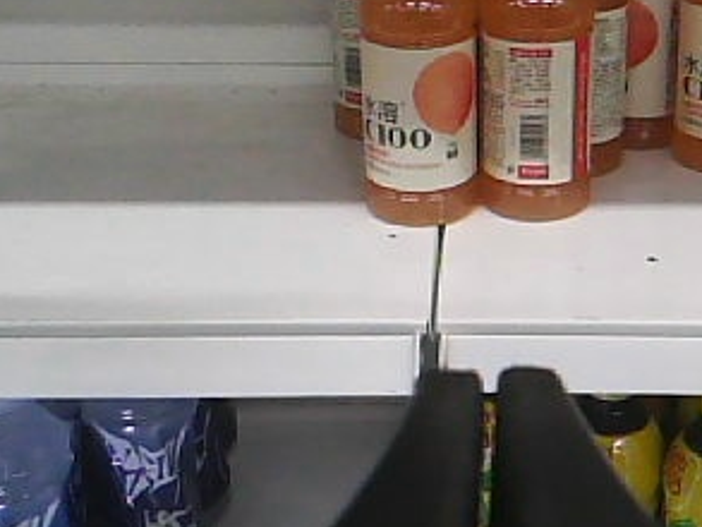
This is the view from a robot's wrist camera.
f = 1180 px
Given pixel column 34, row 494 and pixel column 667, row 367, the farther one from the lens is pixel column 34, row 494.
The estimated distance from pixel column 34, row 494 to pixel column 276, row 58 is 340 mm.
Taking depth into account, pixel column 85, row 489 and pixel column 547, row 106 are 388 mm apart.
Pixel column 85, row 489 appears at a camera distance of 790 mm.
